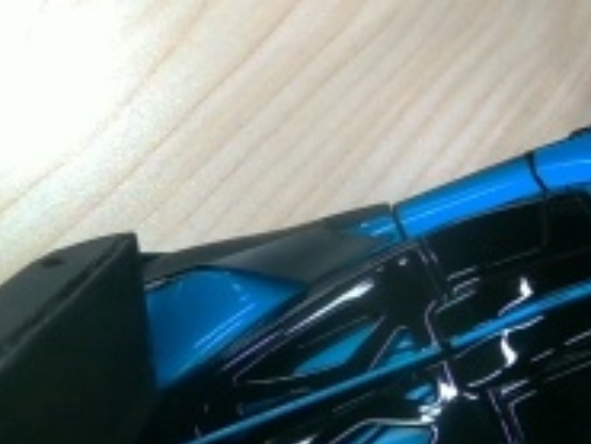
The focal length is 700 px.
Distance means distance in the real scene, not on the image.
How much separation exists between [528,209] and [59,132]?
0.353 feet

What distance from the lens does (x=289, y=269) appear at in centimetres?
10.3

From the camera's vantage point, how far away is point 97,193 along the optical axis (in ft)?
0.502

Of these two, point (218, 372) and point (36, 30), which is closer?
point (218, 372)

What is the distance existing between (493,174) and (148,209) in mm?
73

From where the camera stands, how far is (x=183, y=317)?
92 millimetres

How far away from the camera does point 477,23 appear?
0.547 feet

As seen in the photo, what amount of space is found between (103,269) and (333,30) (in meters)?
0.110

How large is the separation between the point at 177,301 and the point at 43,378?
0.026 metres

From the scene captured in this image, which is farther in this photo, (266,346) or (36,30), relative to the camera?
(36,30)

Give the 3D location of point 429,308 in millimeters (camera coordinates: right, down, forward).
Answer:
(19, 12, 95)

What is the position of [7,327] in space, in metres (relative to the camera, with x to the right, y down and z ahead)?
(-0.026, 0.010, 0.069)

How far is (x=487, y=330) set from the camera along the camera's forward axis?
0.091 metres

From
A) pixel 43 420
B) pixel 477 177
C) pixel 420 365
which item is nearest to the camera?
pixel 43 420

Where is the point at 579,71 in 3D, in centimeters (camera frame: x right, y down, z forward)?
(6.7, -3.5, 15.4)

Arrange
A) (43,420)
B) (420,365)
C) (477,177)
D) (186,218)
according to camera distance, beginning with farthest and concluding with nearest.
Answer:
(186,218) > (477,177) > (420,365) > (43,420)

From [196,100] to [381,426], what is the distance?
9.9 cm

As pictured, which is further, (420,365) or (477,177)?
(477,177)

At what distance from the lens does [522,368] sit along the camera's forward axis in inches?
3.44

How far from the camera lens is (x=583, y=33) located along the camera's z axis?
0.527 ft

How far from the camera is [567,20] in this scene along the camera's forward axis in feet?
0.538

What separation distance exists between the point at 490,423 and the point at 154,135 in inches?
4.04

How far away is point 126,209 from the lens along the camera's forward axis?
5.89 inches
